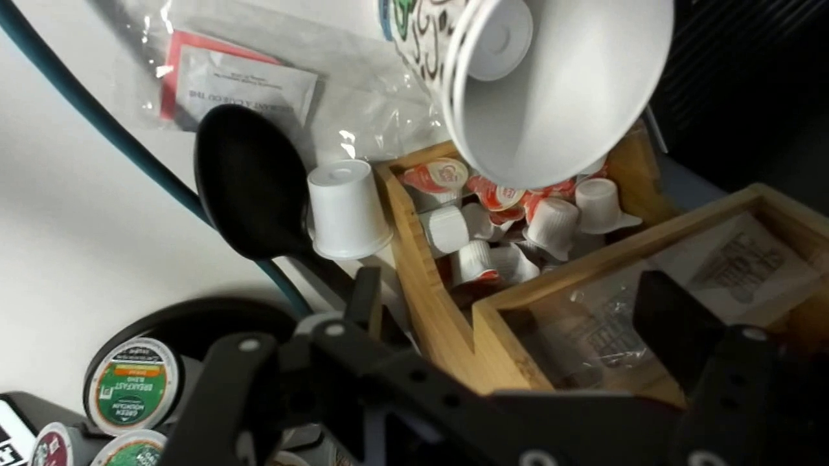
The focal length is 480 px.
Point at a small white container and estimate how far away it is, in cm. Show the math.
Pixel: (350, 221)
Edge pixels: (332, 163), (358, 259)
Span in the image = √((358 - 332)² + (259 - 163)²) = 99 px
Physical span ≈ 5.8 cm
Depth = focal length × physical span / span in the image = 480 × 5.8 / 99 = 28.1 cm
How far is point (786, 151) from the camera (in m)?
0.36
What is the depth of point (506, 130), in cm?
21.4
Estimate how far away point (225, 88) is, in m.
0.24
